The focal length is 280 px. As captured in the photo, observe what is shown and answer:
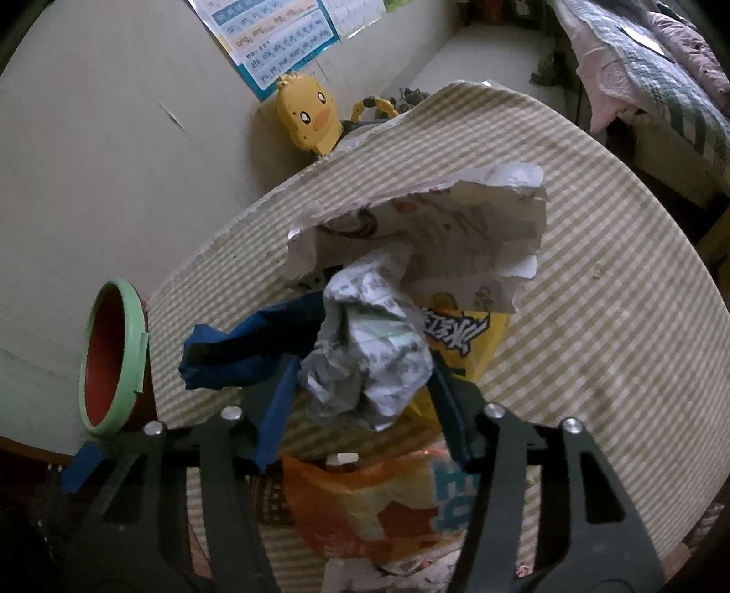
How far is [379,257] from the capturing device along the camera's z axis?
118mm

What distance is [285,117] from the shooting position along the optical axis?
0.564 metres

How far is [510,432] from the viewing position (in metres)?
0.064

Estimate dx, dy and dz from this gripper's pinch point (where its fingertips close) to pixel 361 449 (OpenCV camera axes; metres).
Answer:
(-0.003, 0.067, 0.028)

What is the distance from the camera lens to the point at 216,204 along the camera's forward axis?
574mm

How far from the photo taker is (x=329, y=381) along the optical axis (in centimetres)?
9.9

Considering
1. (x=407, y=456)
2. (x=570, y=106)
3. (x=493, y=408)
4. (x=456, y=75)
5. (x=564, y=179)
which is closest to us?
(x=493, y=408)

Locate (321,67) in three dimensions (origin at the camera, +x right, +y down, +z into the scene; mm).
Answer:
(-127, -654, 642)

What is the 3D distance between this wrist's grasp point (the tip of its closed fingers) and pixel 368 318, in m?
0.040

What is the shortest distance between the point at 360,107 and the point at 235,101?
0.360 m

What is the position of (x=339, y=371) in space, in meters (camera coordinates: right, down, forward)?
(-0.009, 0.030, 0.097)

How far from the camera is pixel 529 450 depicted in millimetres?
60

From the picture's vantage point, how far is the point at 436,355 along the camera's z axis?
4.30 inches

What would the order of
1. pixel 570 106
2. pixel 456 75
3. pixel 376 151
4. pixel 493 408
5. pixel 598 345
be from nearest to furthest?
pixel 493 408
pixel 598 345
pixel 376 151
pixel 570 106
pixel 456 75

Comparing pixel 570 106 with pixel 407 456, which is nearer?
pixel 407 456

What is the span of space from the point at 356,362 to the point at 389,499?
0.196 feet

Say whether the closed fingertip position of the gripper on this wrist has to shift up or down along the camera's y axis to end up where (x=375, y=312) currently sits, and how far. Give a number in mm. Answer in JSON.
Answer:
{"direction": "up", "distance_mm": 27}

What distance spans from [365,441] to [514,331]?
0.116 meters

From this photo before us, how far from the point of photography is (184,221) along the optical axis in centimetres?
51.6

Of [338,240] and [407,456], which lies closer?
[407,456]

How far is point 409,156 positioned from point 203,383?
0.248 m

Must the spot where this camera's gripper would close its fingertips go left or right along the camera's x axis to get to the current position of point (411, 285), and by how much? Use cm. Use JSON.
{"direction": "right", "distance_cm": 2.2}

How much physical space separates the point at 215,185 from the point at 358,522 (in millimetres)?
665

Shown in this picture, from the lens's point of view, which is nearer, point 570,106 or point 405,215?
point 405,215

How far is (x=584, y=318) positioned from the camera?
0.141 m

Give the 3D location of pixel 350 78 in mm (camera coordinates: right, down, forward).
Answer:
(-46, -701, 755)

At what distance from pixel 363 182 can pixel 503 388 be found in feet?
0.655
